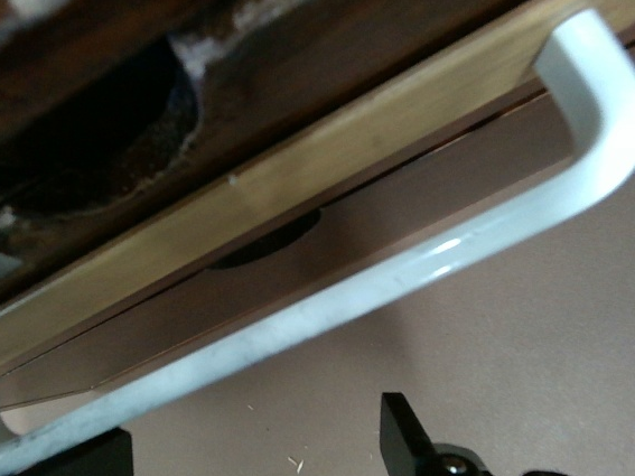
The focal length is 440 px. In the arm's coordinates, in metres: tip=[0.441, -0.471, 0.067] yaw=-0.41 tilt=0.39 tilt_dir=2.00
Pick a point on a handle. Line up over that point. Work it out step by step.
Handle: at (584, 66)
Going straight down, the gripper lands at: (303, 386)
Gap right in the picture ≈ 0.093 m
Gap up in the picture ≈ 0.077 m
Picture right, in the arm's axes = (cos(yaw), sin(yaw)) = (cos(-0.41), sin(-0.41)) = (0.917, -0.399)
Picture up, in the arm's axes = (-sin(yaw), cos(yaw)) = (0.399, 0.917)
Move = gap right × picture right + gap up × picture up = 0.093 × (0.917, -0.399) + 0.077 × (0.399, 0.917) = (0.116, 0.034) m
New position = tip + move = (0.441, -0.471) + (0.116, 0.034) = (0.557, -0.437) m
Distance to move = √(0.116² + 0.034²) = 0.121 m
Lined up to begin with (within 0.02 m)? 0.121 ≥ 0.02, so no
